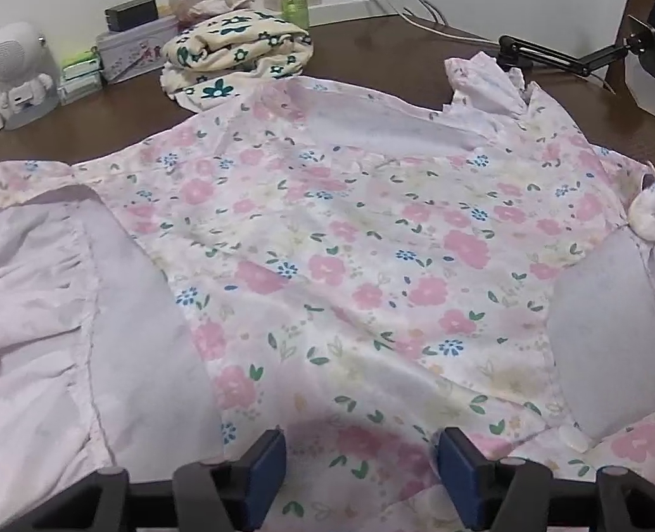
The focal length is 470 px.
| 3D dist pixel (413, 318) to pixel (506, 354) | 4.3 cm |
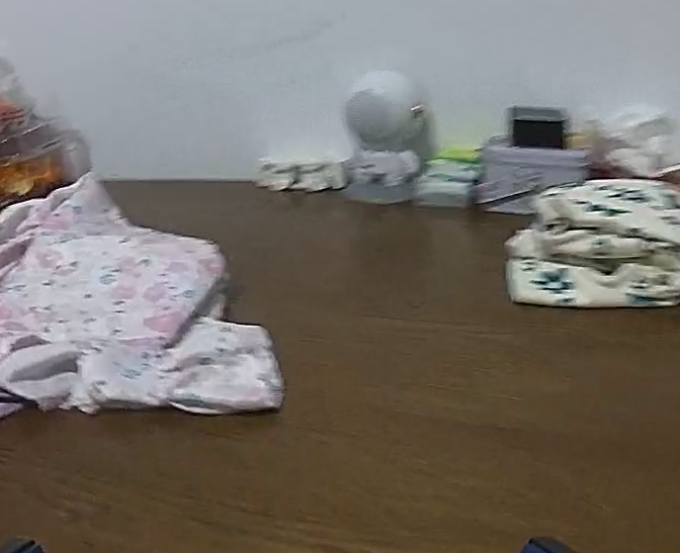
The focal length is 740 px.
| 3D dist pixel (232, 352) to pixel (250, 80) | 49.1 cm |
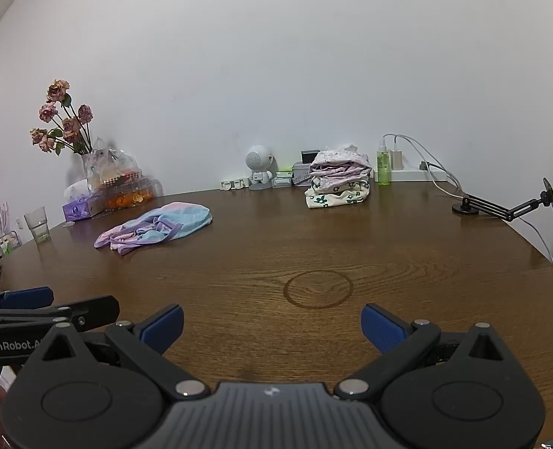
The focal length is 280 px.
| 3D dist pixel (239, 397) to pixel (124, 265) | 45.8 cm |
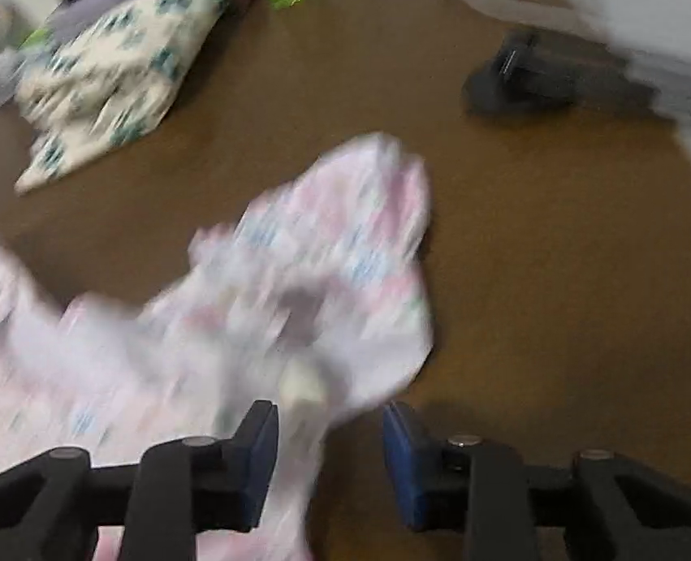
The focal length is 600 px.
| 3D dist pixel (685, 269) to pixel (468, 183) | 10.0 cm |
